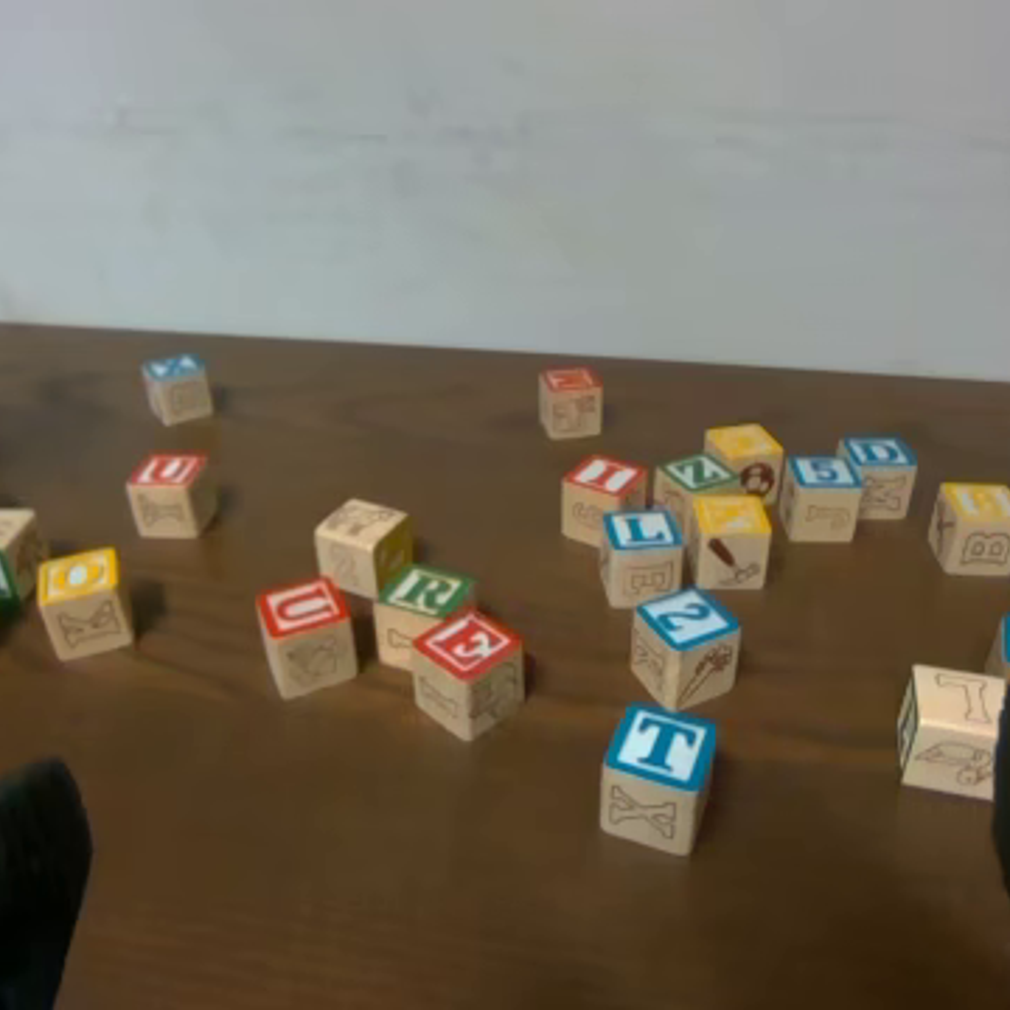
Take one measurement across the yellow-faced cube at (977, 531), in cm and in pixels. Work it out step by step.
Actual size ≈ 3.9 cm
Edges: (975, 572), (981, 486)
Apparent size = √((981 - 975)² + (572 - 486)²) = 86 px
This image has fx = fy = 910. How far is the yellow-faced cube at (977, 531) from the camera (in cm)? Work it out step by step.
Distance from the camera = focal length × actual size / apparent size = 910 × 3.9 / 86 = 41.3 cm
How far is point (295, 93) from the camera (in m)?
0.573
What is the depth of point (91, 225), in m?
0.644
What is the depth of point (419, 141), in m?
0.574
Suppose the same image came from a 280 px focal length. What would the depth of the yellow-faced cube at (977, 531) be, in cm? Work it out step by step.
Distance from the camera = focal length × actual size / apparent size = 280 × 3.9 / 86 = 12.7 cm
